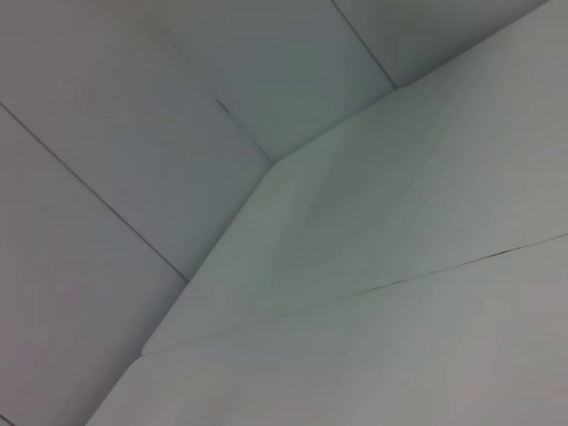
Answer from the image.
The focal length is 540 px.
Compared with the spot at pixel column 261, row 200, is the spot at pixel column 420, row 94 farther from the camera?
no
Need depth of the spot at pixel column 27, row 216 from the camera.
100.1 cm
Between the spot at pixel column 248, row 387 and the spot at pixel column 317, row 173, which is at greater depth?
the spot at pixel column 317, row 173
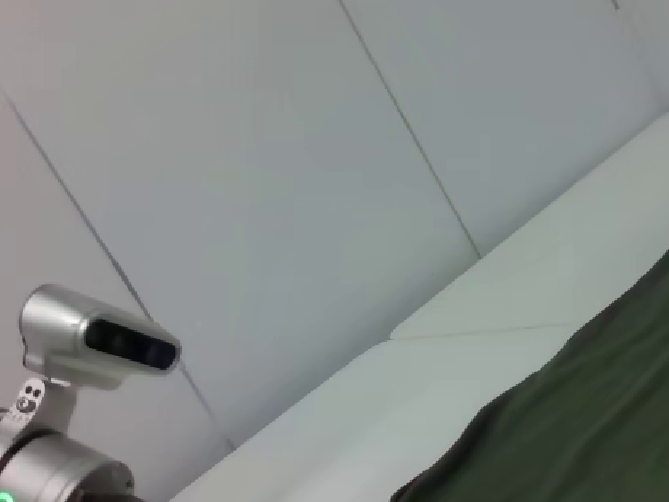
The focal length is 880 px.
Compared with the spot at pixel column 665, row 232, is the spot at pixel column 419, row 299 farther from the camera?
yes
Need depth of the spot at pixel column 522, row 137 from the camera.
118.7 cm
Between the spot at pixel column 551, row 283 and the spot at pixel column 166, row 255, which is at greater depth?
the spot at pixel column 166, row 255
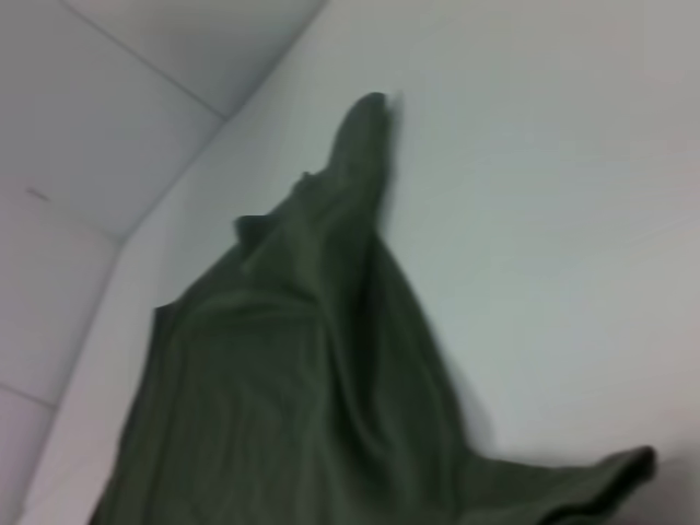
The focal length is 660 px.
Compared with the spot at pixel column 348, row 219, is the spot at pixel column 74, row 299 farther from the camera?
yes
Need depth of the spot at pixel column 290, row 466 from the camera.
43.7 cm
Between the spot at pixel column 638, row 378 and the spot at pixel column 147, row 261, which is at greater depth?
the spot at pixel column 147, row 261
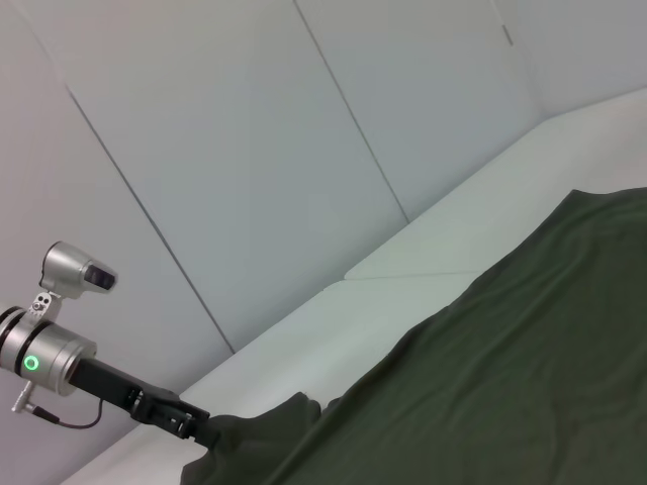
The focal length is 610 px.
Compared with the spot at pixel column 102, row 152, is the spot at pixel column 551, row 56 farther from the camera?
yes
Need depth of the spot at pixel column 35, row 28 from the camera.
88.0 cm
